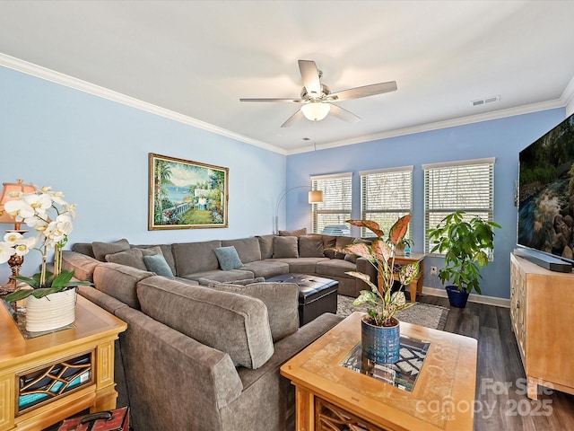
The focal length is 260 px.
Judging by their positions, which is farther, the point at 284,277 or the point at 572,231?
the point at 284,277

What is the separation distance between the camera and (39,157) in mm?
2730

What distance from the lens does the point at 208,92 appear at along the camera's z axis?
3.21 m

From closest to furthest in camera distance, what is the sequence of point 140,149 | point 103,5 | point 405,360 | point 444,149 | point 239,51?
point 405,360 < point 103,5 < point 239,51 < point 140,149 < point 444,149

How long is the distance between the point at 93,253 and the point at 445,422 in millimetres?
3292

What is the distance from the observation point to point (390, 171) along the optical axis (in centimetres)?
474

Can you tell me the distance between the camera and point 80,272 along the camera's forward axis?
82.9 inches

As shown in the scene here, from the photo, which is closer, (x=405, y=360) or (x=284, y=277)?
(x=405, y=360)

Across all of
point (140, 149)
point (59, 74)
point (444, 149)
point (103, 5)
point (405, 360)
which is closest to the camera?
point (405, 360)

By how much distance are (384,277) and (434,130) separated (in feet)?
13.1

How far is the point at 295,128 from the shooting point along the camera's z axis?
4.61m

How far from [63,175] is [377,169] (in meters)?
4.62

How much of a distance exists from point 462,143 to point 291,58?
3.14m

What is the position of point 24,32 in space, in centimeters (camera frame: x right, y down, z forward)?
(-216, -150, 217)

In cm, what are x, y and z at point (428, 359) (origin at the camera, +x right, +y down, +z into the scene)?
(69, 70, 129)

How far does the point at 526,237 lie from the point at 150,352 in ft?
11.4

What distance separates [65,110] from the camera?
2.91 metres

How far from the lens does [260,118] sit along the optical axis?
4.05 m

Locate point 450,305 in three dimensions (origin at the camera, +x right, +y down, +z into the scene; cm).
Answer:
(232, 128, 374)

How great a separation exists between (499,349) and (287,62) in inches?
136

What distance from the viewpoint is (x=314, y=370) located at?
1175mm

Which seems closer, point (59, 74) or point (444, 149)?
point (59, 74)

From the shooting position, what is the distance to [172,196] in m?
3.92
